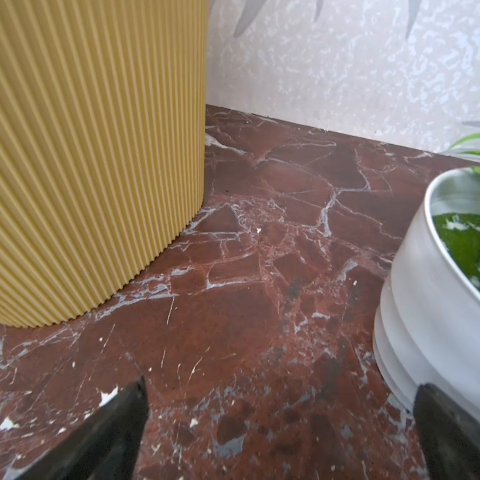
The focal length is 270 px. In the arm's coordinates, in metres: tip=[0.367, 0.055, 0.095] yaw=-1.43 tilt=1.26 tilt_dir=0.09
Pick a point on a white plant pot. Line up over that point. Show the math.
White plant pot: pixel (446, 341)
Where the gripper would land: (252, 449)
Gap right in the picture: about 0.077 m
Gap up in the picture: about 0.022 m
Picture right, in the arm's axes = (cos(yaw), sin(yaw)) = (cos(-1.43), sin(-1.43)) = (0.140, -0.990)
Picture up, in the arm's axes = (-sin(yaw), cos(yaw)) = (0.990, 0.140)
Move = gap right * picture right + gap up * picture up = 0.077 * (0.140, -0.990) + 0.022 * (0.990, 0.140) = (0.033, -0.073) m
Target = tip + move = (0.367, 0.055) + (0.033, -0.073) = (0.400, -0.018) m
Distance to move = sqrt(0.033^2 + (-0.073)^2) = 0.080 m
Lined up to begin with (within 0.02 m)? 0.080 >= 0.02, so no
